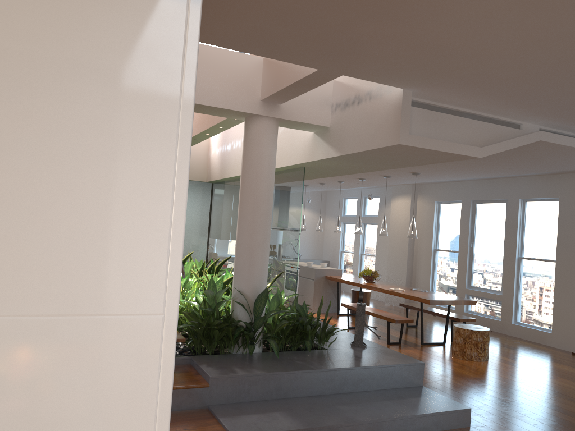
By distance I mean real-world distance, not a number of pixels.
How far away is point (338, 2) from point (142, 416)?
2.19 meters

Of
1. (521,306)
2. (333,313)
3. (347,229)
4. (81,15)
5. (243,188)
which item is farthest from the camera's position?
(347,229)

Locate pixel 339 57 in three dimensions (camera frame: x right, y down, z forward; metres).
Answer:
(0.35, -1.06, 3.34)

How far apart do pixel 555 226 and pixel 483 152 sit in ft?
14.9

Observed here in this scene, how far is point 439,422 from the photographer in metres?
4.00

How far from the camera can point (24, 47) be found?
97cm

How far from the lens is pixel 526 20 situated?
2.59 m

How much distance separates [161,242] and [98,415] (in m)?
0.38

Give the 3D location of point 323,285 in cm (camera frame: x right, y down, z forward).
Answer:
(68, 134, 944)

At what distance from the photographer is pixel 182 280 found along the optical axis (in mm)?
6086

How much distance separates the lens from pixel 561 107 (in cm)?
414

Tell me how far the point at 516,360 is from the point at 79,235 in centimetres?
690

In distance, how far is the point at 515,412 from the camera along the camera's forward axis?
4588mm

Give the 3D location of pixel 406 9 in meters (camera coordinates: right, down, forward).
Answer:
(0.61, -1.06, 2.56)

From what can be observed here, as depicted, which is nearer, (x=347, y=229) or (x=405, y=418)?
(x=405, y=418)

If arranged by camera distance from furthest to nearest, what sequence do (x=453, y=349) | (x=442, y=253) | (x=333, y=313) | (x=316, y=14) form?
1. (x=442, y=253)
2. (x=333, y=313)
3. (x=453, y=349)
4. (x=316, y=14)

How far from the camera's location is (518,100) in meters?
4.04

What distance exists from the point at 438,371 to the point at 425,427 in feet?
6.62

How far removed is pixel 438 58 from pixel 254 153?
78.1 inches

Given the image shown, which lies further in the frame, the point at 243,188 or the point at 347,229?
the point at 347,229

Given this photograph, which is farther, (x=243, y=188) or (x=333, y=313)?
(x=333, y=313)

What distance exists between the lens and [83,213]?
1015 mm

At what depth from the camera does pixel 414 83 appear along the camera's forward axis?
378 cm
